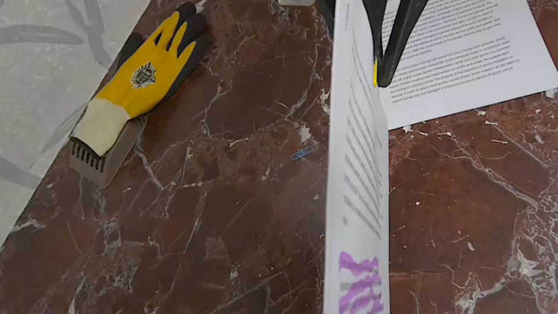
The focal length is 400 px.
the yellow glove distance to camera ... 0.576 m
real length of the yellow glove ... 0.231 m
